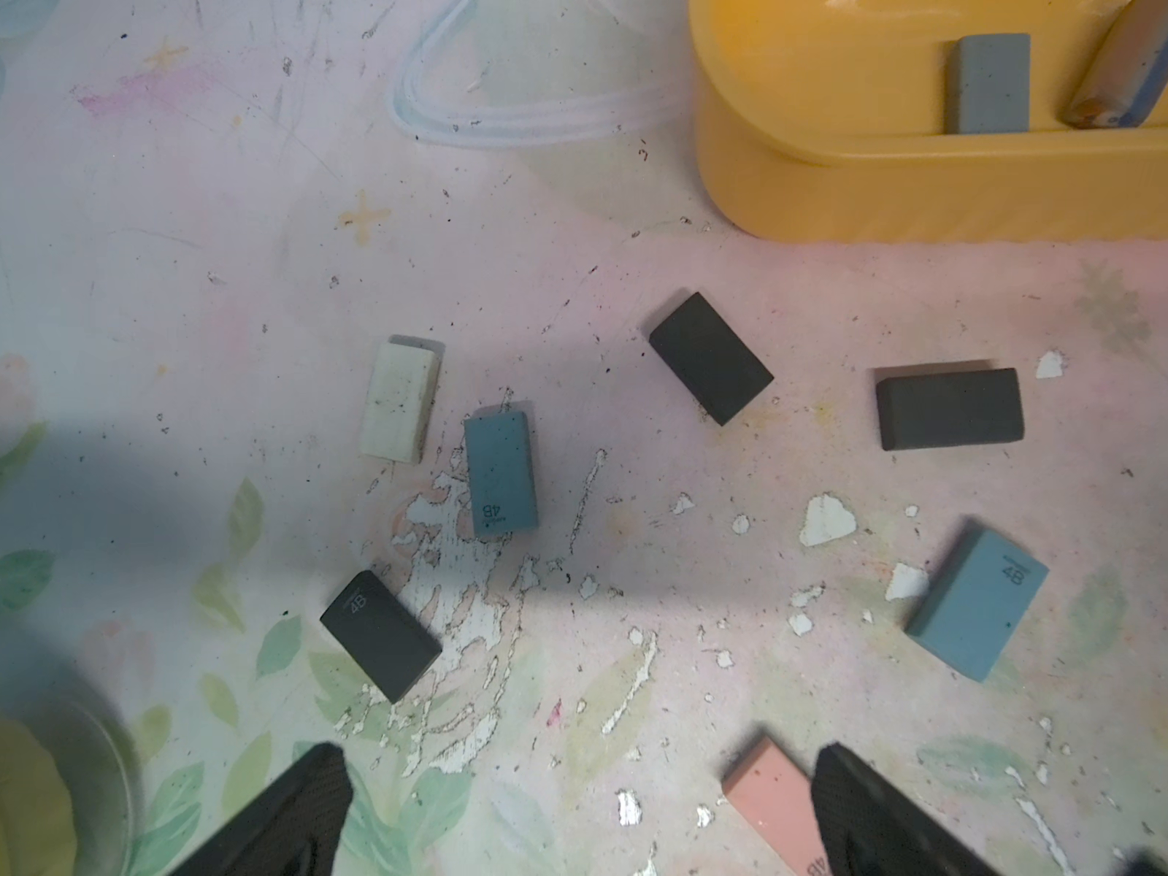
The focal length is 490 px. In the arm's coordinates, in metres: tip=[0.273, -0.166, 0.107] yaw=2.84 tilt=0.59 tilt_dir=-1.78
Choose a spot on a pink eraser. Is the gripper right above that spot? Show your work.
Pink eraser: at (771, 788)
Going straight down, the gripper lands at: (602, 630)
Offset right in the picture ~ 0.059 m
Offset up in the picture ~ -0.049 m
Picture right, in the arm's axes = (cos(yaw), sin(yaw)) = (cos(2.84), sin(2.84)) = (-0.955, 0.297)
Picture up, in the arm's axes = (-sin(yaw), cos(yaw)) = (-0.297, -0.955)
Move = offset right * picture right + offset up * picture up = 0.059 * (-0.955, 0.297) + (-0.049) * (-0.297, -0.955) = (-0.042, 0.064) m
Goal = tip + move = (0.273, -0.166) + (-0.042, 0.064) = (0.231, -0.102) m
Distance to move = sqrt((-0.042)**2 + 0.064**2) = 0.077 m
Lined up (within 0.02 m)? 0.077 >= 0.02, so no
